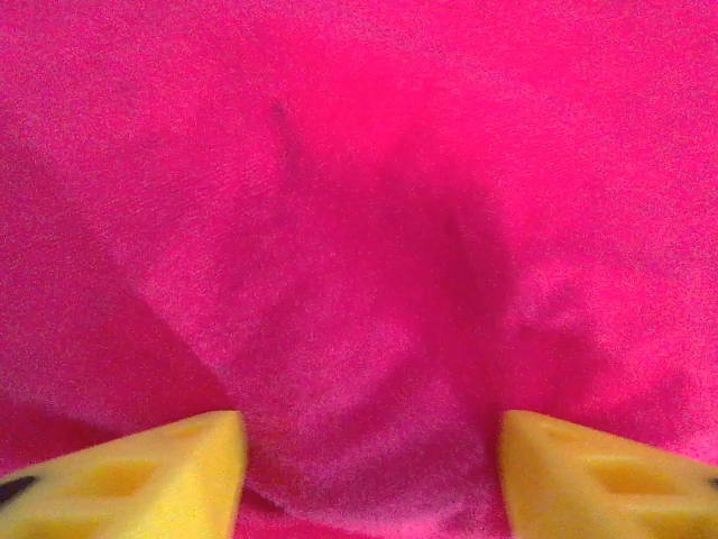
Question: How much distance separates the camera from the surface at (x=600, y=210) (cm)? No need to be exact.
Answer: 9 cm

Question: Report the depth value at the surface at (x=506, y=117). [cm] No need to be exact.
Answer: 9 cm

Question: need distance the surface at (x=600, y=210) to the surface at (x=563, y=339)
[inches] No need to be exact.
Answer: 1 in

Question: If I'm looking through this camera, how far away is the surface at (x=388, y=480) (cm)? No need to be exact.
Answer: 9 cm

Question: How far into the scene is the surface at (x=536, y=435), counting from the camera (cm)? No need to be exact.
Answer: 8 cm

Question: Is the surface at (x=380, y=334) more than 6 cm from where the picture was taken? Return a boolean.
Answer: true

